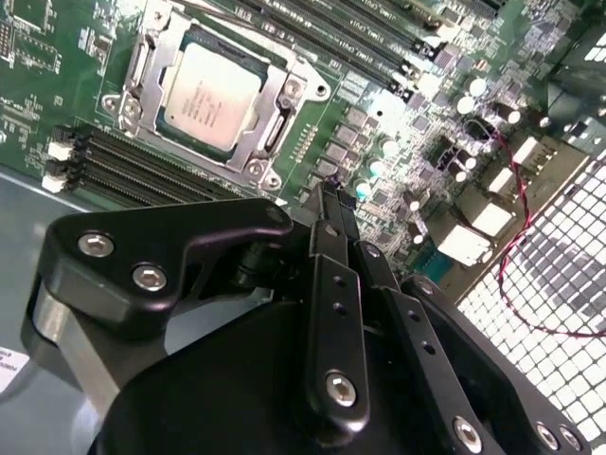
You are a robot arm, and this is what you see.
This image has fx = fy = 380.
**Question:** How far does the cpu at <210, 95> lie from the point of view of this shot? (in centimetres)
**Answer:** 18 cm.

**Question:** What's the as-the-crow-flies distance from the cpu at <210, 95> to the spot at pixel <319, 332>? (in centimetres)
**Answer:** 15 cm.

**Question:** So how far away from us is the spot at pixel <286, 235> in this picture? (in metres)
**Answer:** 0.11 m.

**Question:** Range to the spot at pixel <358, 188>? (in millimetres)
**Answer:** 204 mm.

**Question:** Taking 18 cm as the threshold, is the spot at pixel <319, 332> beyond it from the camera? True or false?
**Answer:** False.

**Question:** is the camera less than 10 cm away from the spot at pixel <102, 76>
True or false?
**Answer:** False.

